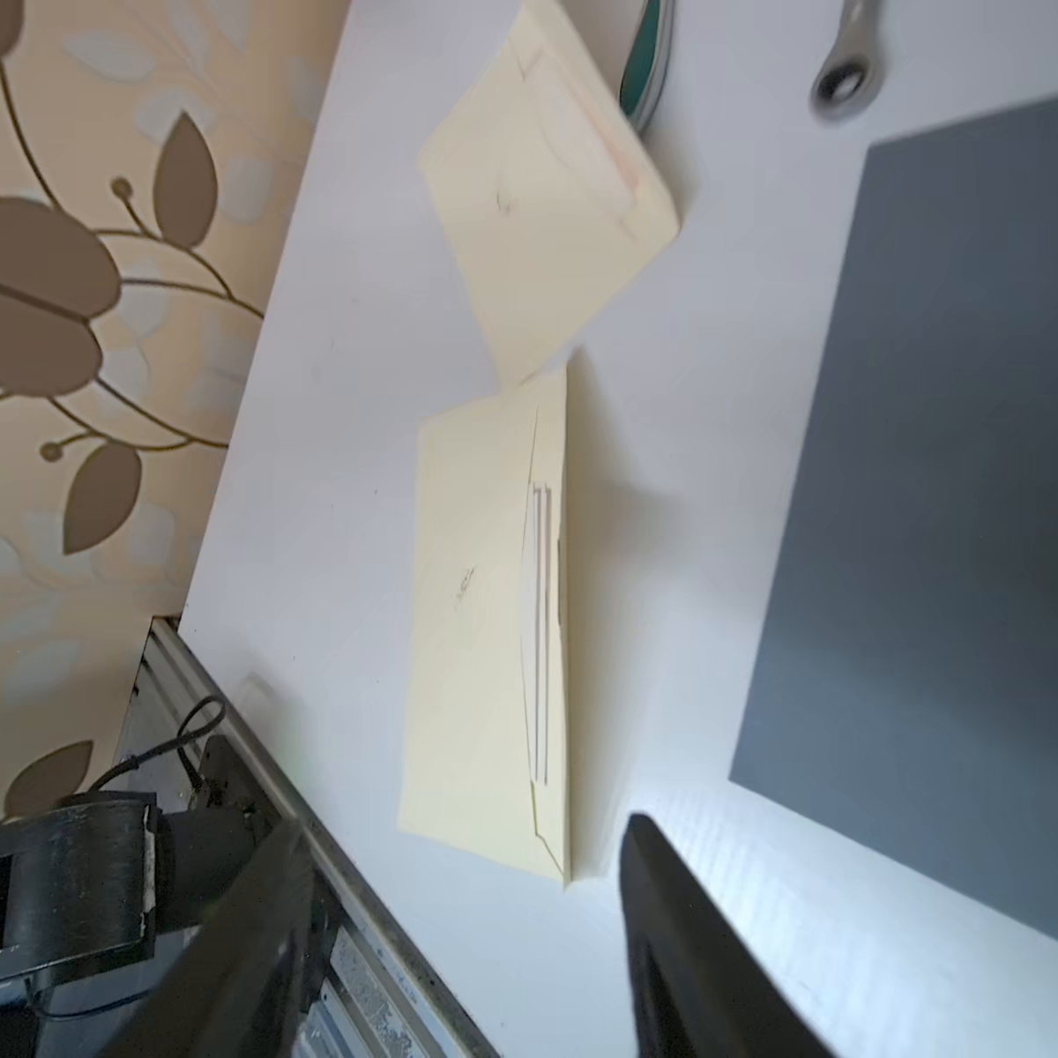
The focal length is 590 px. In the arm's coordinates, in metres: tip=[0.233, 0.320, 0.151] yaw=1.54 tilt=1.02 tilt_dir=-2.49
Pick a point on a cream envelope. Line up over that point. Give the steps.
Cream envelope: pixel (487, 666)
Spot straight below the gripper: (784, 773)
Offset right in the image ≈ -0.133 m
Offset up in the image ≈ 0.034 m
Image right, in the arm's axes = (cos(yaw), sin(yaw)) = (cos(1.54), sin(1.54)) = (0.031, 1.000)
Image up, in the arm's axes = (-sin(yaw), cos(yaw)) = (-1.000, 0.031)
Move = offset right * image right + offset up * image up = -0.133 * (0.031, 1.000) + 0.034 * (-1.000, 0.031) = (-0.038, -0.132) m
Goal = tip + move = (0.233, 0.320) + (-0.038, -0.132) = (0.195, 0.188) m
Length of the move = sqrt((-0.038)^2 + (-0.132)^2) = 0.137 m
Lined up before the move (within 0.02 m)? 0.137 >= 0.02, so no
